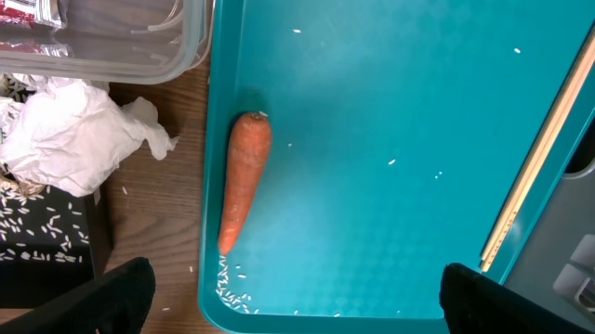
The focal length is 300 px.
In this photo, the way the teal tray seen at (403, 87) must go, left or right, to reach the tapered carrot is left.
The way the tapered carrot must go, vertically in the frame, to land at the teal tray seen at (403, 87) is up.
